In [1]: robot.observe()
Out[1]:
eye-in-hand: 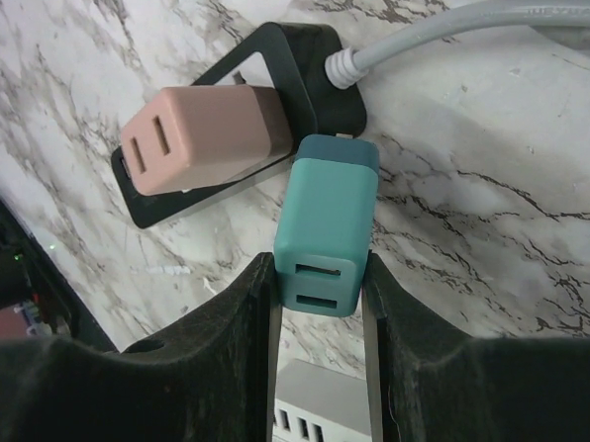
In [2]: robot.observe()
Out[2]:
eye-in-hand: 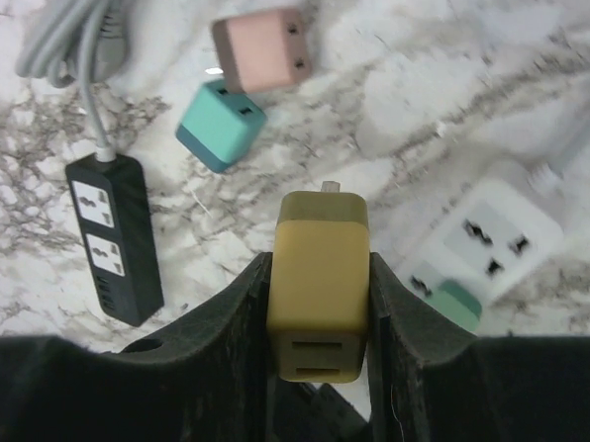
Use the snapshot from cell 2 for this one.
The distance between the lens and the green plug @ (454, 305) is 0.26 meters.
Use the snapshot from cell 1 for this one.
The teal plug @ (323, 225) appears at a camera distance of 0.12 meters.
